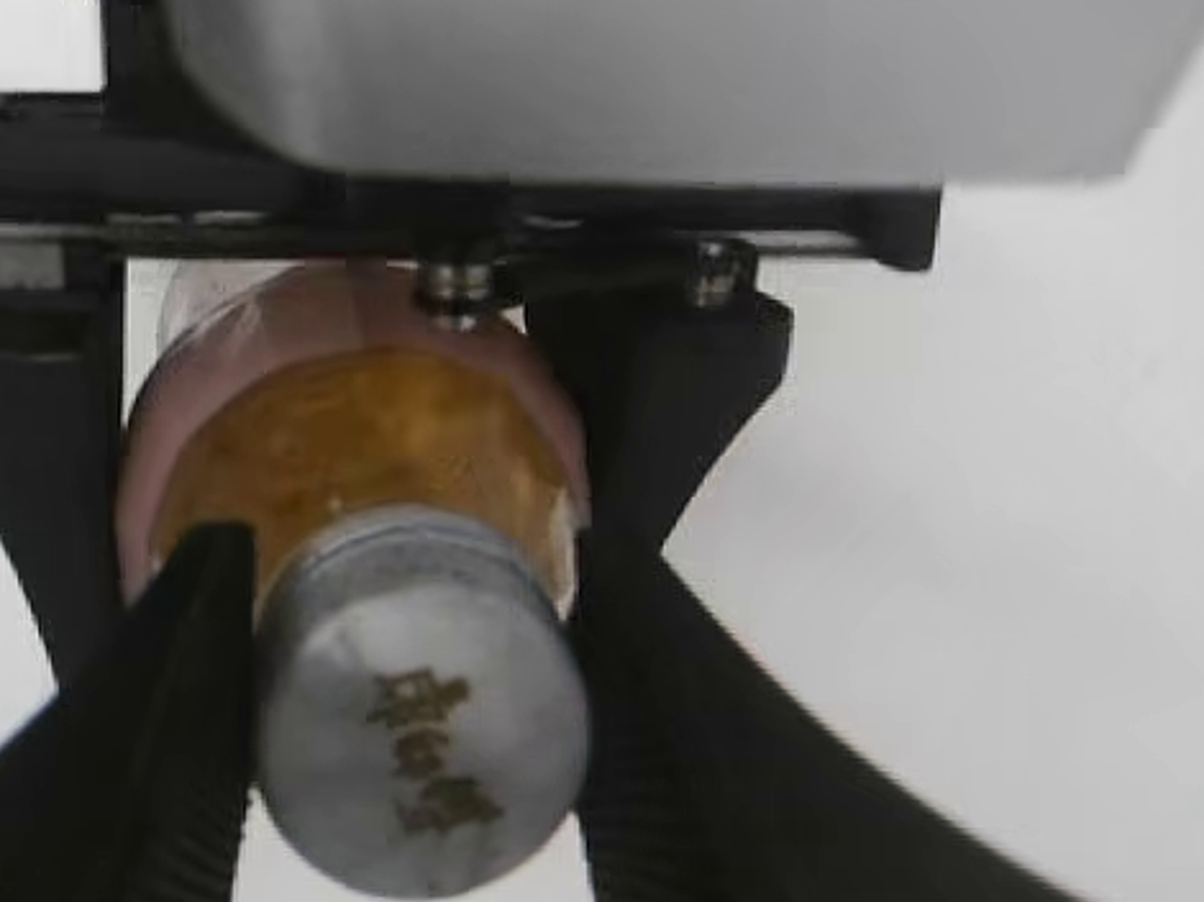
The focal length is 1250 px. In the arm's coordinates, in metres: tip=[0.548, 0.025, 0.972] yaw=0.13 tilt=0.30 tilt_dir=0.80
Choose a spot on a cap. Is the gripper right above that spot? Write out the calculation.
Cap: at (421, 736)
Spot straight below the gripper: (421, 630)
Gap right in the picture ≈ -0.006 m
Gap up in the picture ≈ 0.002 m
Picture right, in the arm's axes = (cos(yaw), sin(yaw)) = (cos(0.13), sin(0.13)) = (0.992, 0.130)
Picture up, in the arm's axes = (-sin(yaw), cos(yaw)) = (-0.130, 0.992)
Move = gap right * picture right + gap up * picture up = -0.006 * (0.992, 0.130) + 0.002 * (-0.130, 0.992) = (-0.006, 0.001) m
New position = tip + move = (0.548, 0.025) + (-0.006, 0.001) = (0.542, 0.026) m
Distance to move = sqrt((-0.006)^2 + 0.001^2) = 0.006 m
Lined up (within 0.02 m)? 0.006 < 0.02, so yes
